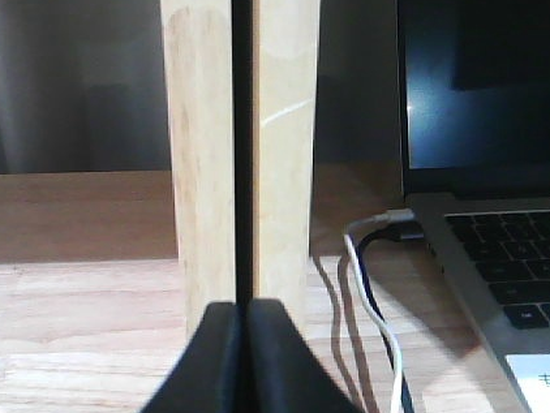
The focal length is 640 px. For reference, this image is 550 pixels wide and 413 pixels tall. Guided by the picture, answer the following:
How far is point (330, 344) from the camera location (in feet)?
1.16

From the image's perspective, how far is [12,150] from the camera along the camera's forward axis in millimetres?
573

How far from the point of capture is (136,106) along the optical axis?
567 mm

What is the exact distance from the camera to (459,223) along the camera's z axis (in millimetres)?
420

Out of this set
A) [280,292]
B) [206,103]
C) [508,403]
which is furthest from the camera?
[508,403]

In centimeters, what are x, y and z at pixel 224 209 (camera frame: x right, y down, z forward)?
(-1.2, 0.1, 15.8)

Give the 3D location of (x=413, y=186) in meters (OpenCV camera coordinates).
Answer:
(0.096, -0.014, 0.454)

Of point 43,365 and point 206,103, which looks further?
point 43,365

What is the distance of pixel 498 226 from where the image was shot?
417 millimetres

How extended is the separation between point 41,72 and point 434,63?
1.080 ft

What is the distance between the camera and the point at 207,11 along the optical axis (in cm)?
14.1

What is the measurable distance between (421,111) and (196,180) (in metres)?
0.31

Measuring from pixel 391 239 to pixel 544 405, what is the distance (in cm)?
15.8

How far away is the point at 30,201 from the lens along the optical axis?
49.2 cm

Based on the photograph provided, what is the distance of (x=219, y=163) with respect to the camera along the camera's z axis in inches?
6.01

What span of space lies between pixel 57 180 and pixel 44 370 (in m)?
0.23

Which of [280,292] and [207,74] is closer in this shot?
[207,74]

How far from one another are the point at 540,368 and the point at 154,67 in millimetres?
387

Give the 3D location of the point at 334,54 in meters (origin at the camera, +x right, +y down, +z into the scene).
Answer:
(0.053, -0.138, 0.580)

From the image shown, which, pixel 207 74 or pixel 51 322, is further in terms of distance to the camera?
pixel 51 322

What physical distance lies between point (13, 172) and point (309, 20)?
504 mm

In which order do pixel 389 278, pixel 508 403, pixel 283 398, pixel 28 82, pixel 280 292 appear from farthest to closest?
pixel 28 82
pixel 389 278
pixel 508 403
pixel 280 292
pixel 283 398

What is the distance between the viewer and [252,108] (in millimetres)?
158
